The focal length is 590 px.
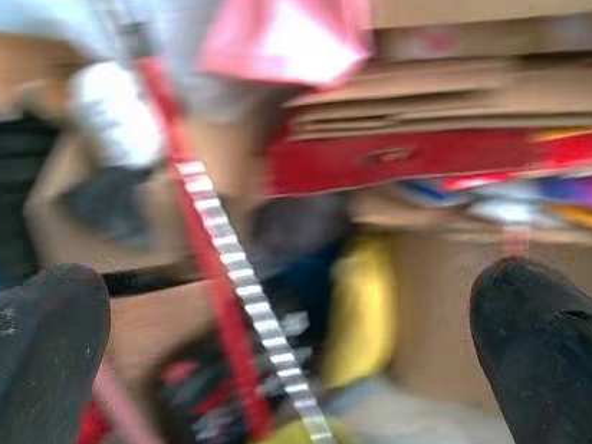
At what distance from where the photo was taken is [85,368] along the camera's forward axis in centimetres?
8.8

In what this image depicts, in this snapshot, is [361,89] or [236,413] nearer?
[361,89]

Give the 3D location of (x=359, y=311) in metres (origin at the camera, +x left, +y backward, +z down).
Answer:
(-0.108, -0.978, 0.149)

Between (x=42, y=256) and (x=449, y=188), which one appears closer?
(x=449, y=188)

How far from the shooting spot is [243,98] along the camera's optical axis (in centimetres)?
84.3

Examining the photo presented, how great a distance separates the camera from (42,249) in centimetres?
88.4

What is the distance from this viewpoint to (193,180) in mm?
777

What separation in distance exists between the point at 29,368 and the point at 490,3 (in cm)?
69.2

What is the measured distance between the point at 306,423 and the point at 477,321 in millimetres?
774

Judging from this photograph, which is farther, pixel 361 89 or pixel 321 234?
pixel 321 234

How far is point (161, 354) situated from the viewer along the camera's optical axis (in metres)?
0.96

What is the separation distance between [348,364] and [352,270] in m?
0.19

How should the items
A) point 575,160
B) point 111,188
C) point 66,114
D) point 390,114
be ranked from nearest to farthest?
point 575,160, point 390,114, point 111,188, point 66,114

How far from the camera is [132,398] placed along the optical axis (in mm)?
963

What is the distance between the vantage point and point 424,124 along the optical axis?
2.179ft

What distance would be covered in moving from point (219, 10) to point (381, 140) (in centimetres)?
34.3

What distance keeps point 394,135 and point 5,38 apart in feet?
2.06

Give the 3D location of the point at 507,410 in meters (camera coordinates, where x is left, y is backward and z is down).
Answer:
(-0.033, -0.091, 0.029)

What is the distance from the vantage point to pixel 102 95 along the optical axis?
889mm

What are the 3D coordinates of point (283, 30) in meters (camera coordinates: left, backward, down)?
(0.015, -0.736, -0.235)

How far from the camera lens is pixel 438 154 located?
63.8cm

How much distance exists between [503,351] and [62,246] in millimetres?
850

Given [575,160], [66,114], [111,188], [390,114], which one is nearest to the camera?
[575,160]
